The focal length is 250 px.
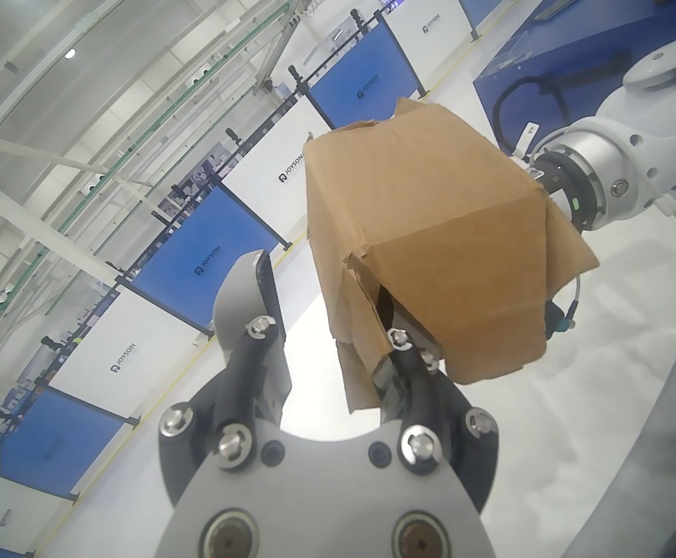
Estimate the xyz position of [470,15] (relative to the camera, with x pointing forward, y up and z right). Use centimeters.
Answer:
(326.4, 377.8, 203.7)

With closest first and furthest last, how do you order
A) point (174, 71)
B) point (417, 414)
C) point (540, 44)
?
point (417, 414) → point (540, 44) → point (174, 71)

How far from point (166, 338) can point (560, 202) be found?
3888mm

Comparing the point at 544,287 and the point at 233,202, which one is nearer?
the point at 544,287

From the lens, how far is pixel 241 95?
4.76 meters

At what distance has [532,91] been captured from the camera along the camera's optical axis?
0.45 metres

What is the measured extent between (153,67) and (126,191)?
2178 millimetres

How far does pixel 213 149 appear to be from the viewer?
15.916ft

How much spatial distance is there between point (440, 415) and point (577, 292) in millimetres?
350

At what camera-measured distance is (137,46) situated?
3.49 metres

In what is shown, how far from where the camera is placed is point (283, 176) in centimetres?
314.8

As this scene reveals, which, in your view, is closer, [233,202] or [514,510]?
[514,510]

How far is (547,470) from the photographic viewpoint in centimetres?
21.6

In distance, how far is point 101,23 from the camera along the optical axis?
2864 millimetres

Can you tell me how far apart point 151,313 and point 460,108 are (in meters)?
4.18

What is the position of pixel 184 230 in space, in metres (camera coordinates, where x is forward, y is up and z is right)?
(2.946, 0.579, -1.705)

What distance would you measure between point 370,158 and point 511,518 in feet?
1.08

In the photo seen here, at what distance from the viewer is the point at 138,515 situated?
1.93 metres

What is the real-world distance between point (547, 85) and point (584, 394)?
528mm

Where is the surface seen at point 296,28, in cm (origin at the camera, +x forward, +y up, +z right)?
(434.3, 457.9, -58.4)

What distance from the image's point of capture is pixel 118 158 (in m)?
4.24

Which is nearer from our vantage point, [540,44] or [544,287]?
[544,287]

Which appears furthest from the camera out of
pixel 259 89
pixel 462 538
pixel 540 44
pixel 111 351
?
pixel 259 89
